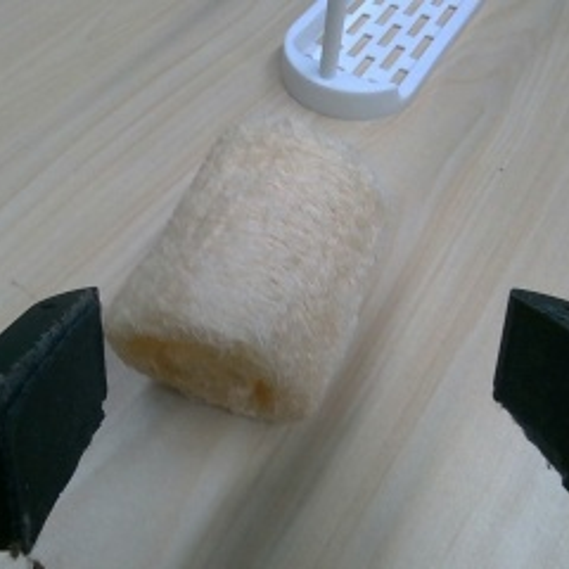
Determine the length of the loofah roll.
1. 5.7 centimeters 2. 8.3 centimeters
2. 8.3 centimeters
Can you estimate how wide the loofah roll actually is?
1. 5.9 centimeters 2. 3.3 centimeters
1. 5.9 centimeters
Guess how far the loofah roll is from the lens.
1. 8.3 centimeters 2. 11.8 centimeters 3. 5.8 centimeters
2. 11.8 centimeters
